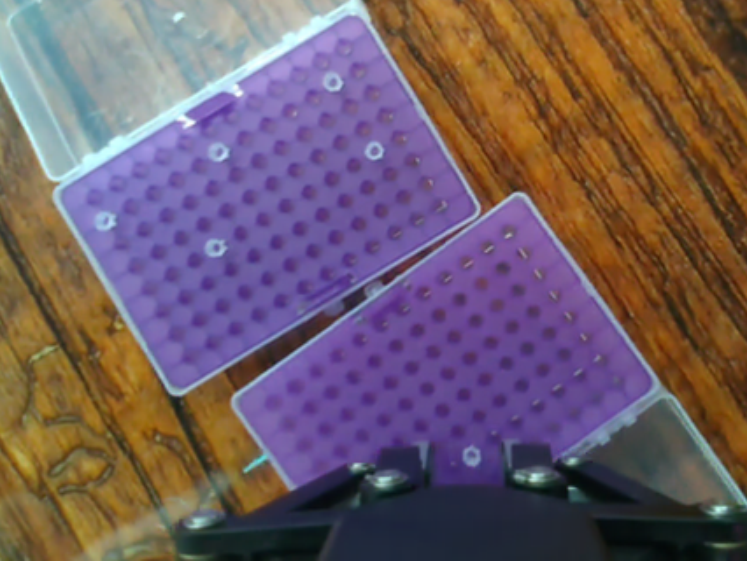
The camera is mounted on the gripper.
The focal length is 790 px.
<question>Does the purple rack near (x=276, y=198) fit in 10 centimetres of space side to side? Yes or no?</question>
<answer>yes</answer>
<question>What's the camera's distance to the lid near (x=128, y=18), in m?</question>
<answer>0.311 metres</answer>
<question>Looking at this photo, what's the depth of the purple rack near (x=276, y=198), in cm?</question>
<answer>26.6 centimetres</answer>
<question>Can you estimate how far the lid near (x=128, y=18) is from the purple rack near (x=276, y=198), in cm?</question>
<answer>10.9 centimetres</answer>
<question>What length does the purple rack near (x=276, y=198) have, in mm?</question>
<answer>121 millimetres</answer>
